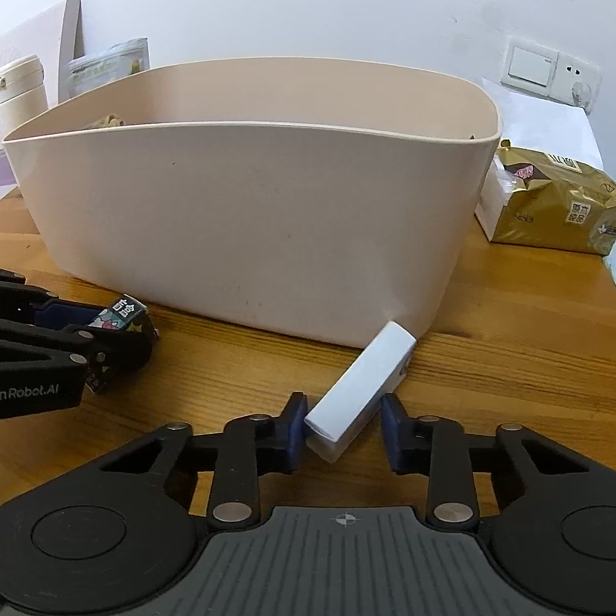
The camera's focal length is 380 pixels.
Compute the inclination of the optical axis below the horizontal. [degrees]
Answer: Roughly 45 degrees.
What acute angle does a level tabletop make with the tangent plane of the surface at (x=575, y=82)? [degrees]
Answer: Roughly 84 degrees.
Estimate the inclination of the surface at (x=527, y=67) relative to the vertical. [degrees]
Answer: Roughly 2 degrees.
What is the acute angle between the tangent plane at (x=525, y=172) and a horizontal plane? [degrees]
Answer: Roughly 32 degrees.
